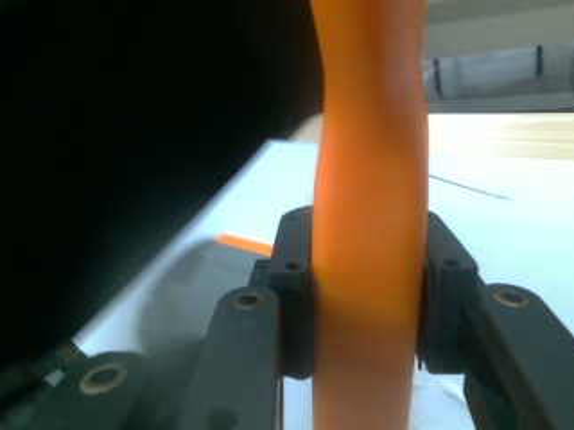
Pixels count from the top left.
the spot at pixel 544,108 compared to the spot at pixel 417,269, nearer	The spot at pixel 417,269
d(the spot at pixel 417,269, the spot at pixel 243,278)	32.5 cm
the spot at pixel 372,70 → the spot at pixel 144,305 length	38.3 cm
